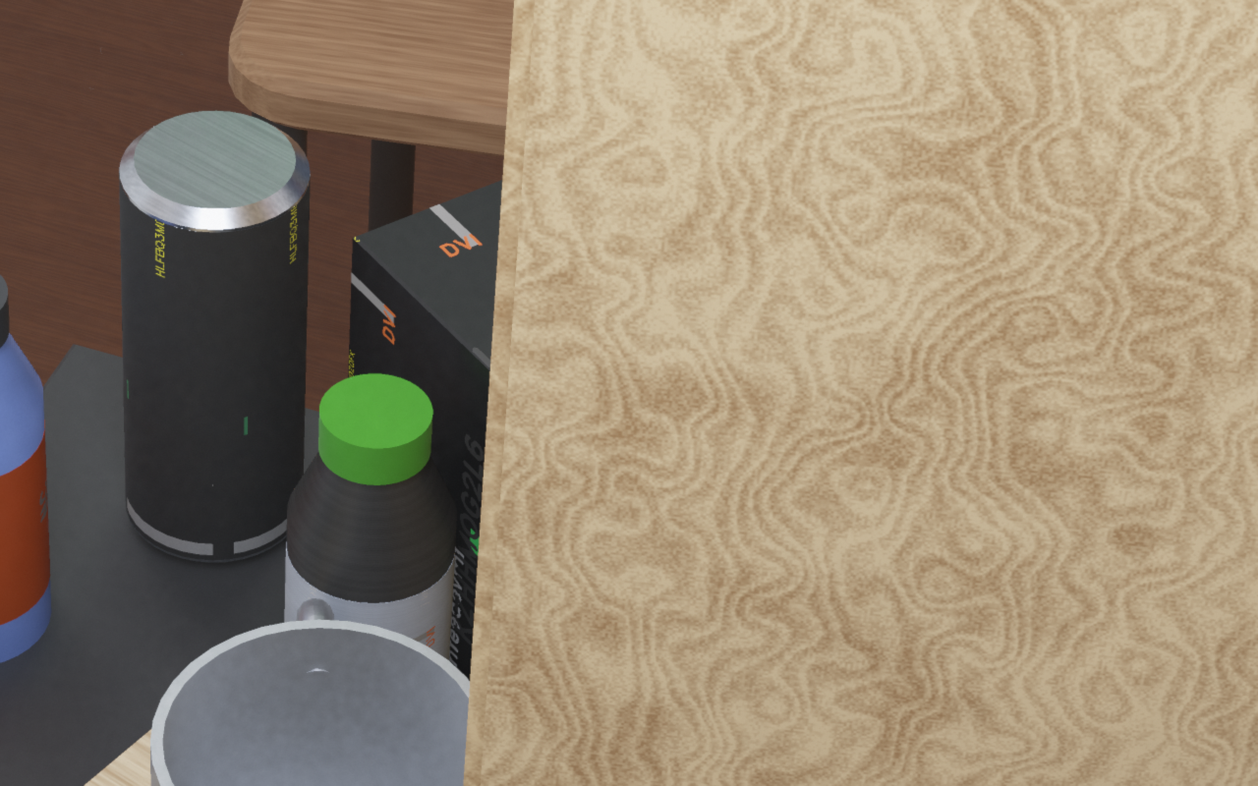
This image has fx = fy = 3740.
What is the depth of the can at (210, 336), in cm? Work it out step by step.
Real size ≈ 5.2 cm
Edge pixels: (122, 336), (306, 336)
Apparent size = 306 - 122 = 184 px
Distance = focal length * real size / apparent size = 3740 * 5.2 / 184 = 105.7 cm
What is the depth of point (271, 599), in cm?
110.4
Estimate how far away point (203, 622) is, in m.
1.09
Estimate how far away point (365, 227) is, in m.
2.49
